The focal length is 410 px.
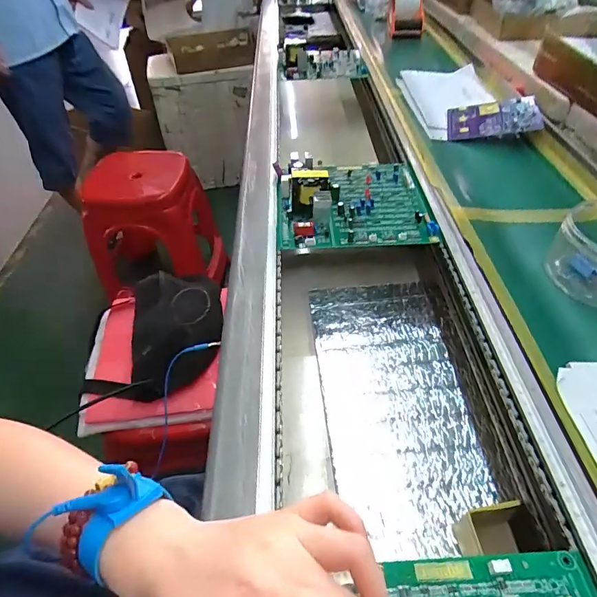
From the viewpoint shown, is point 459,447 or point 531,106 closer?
point 459,447

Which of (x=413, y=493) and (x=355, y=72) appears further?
(x=355, y=72)

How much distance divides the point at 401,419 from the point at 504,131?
1.479ft

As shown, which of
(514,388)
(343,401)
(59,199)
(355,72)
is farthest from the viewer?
(59,199)

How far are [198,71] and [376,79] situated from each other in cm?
147.0

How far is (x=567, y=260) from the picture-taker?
42.2cm

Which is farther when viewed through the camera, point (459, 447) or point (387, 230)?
point (387, 230)

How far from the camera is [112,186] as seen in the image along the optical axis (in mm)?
1550

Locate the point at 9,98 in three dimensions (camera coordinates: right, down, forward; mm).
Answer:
(-905, -625, 1290)

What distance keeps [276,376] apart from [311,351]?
0.15m

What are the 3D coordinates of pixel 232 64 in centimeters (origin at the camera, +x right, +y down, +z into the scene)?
(-33.3, -117.2, 207.0)

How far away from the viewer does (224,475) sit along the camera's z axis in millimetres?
295

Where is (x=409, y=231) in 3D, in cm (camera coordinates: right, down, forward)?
(13.1, -7.9, 48.5)

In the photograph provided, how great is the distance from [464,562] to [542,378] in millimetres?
152

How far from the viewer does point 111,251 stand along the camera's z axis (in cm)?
171.9

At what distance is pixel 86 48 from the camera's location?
1664 millimetres

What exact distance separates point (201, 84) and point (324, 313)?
5.881ft

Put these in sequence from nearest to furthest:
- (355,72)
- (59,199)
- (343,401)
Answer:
1. (343,401)
2. (355,72)
3. (59,199)

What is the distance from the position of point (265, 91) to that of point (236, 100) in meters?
1.29

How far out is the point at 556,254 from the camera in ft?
1.42

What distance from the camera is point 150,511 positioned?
23.5 centimetres

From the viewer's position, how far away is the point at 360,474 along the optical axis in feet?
1.26

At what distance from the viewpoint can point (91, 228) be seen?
124.4cm
